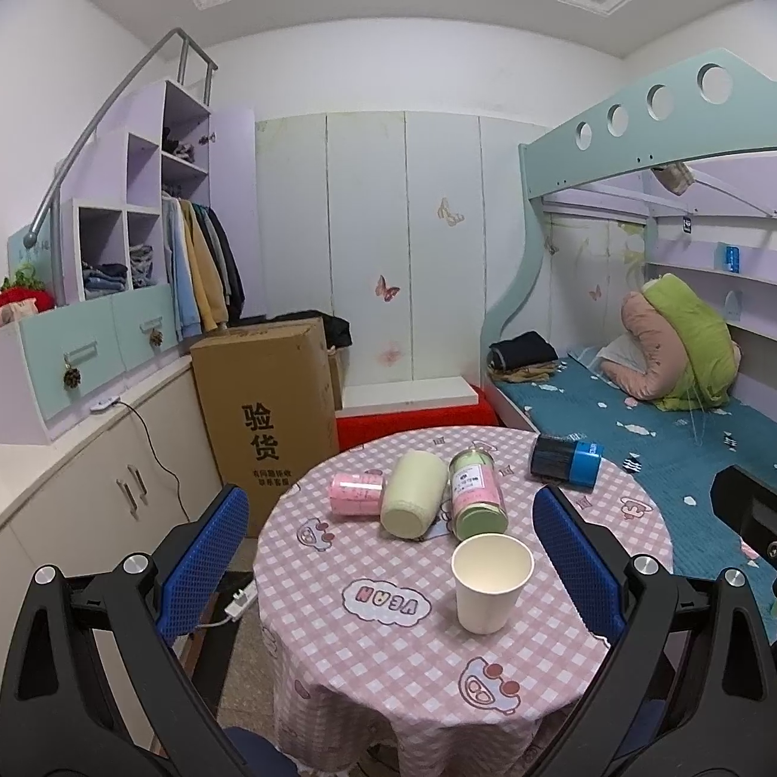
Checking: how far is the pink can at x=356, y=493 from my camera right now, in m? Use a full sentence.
From where the picture was taken, the pink can at x=356, y=493 is about 0.474 m away.

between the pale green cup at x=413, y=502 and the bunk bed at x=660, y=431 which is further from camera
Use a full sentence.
Of the pale green cup at x=413, y=502 and the bunk bed at x=660, y=431, the one with the larger depth is the bunk bed.

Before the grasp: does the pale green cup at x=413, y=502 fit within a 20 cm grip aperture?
Yes

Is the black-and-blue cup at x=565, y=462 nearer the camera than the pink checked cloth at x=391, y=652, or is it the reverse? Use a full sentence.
Between the black-and-blue cup at x=565, y=462 and the pink checked cloth at x=391, y=652, the one more in the foreground is the pink checked cloth.

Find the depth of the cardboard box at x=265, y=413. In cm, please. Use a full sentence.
The z-distance from the camera to the cardboard box at x=265, y=413 is 123.7 cm.

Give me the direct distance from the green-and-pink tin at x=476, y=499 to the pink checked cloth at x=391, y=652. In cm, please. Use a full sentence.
Measured point to point, the green-and-pink tin at x=476, y=499 and the pink checked cloth at x=391, y=652 are 20.3 cm apart.

